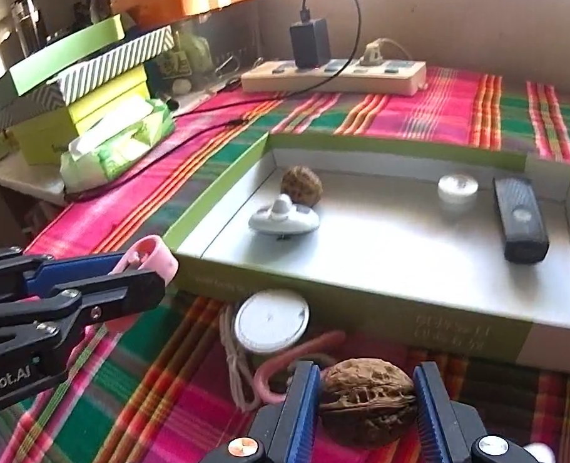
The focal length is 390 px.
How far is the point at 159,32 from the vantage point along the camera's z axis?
51.5cm

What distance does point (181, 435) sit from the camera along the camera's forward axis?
0.542 feet

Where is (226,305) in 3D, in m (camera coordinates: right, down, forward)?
(-0.035, 0.042, 0.221)

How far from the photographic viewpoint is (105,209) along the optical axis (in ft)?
1.187

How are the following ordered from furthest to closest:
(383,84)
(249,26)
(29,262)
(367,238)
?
1. (249,26)
2. (383,84)
3. (367,238)
4. (29,262)

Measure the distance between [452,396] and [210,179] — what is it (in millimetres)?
274

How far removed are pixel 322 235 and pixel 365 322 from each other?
0.087 metres

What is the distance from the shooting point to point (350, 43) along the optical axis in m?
0.618

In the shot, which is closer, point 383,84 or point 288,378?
point 288,378

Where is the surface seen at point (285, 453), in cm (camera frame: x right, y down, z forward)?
(-0.2, 4.8, 7.4)

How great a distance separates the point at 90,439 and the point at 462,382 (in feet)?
0.651

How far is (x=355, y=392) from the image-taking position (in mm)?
99

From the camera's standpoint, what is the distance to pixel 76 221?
36.4cm

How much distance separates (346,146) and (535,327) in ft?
0.643

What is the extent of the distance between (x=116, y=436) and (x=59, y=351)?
9.8 cm

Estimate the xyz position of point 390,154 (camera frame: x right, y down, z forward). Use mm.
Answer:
(76, -58, 274)

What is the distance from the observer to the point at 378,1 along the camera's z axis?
1.802 ft

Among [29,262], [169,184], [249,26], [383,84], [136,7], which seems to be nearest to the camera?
[29,262]

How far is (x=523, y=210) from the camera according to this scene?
197 millimetres

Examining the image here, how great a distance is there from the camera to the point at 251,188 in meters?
0.304

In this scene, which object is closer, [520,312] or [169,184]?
[520,312]

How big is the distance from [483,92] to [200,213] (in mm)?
377

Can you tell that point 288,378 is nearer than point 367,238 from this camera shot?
Yes
